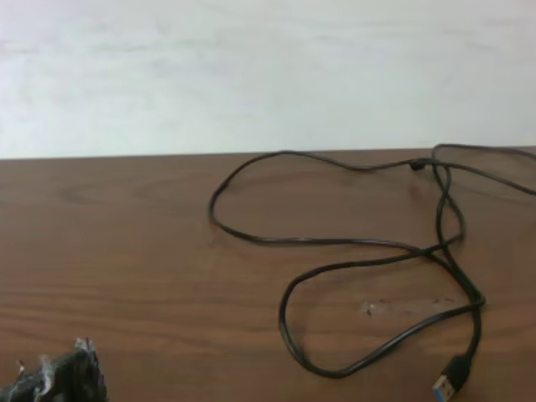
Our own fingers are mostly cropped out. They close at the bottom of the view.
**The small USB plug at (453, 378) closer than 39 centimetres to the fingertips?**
yes

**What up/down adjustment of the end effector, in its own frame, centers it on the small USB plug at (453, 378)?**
down: 13.6 centimetres

